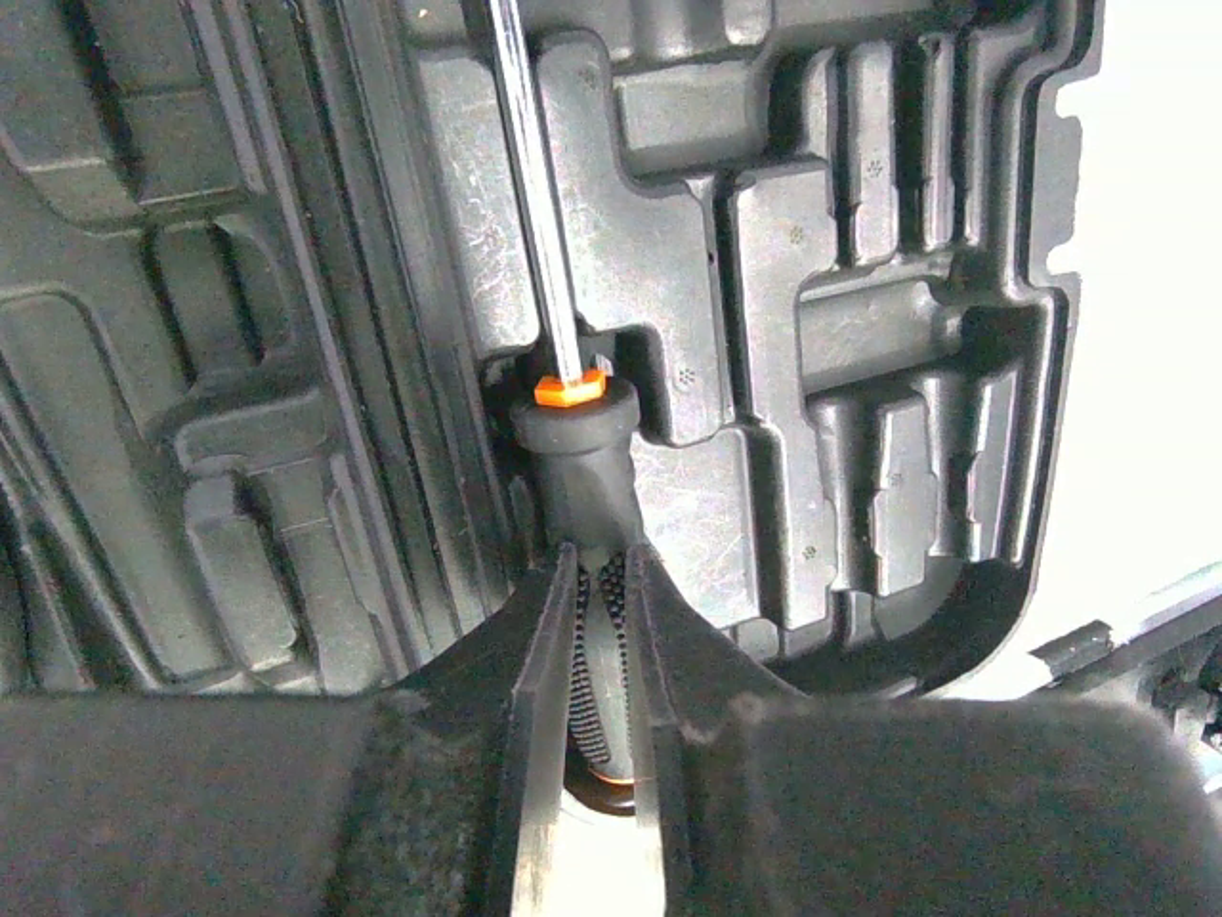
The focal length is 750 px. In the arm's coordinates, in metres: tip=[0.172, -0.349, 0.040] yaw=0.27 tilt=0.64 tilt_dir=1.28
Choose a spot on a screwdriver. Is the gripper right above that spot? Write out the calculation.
Screwdriver: at (571, 425)
Where the gripper would land: (596, 561)
Error right in the picture ≈ -0.006 m
Error up in the picture ≈ 0.031 m
Picture right, in the arm's axes = (cos(yaw), sin(yaw)) = (cos(0.27), sin(0.27)) = (0.964, 0.267)
Picture up, in the arm's axes = (-sin(yaw), cos(yaw)) = (-0.267, 0.964)
Move = error right * picture right + error up * picture up = -0.006 * (0.964, 0.267) + 0.031 * (-0.267, 0.964) = (-0.014, 0.028) m
New position = tip + move = (0.172, -0.349) + (-0.014, 0.028) = (0.158, -0.321) m
Length of the move = sqrt((-0.014)^2 + 0.028^2) = 0.031 m
Lined up (within 0.02 m)? 0.031 >= 0.02, so no
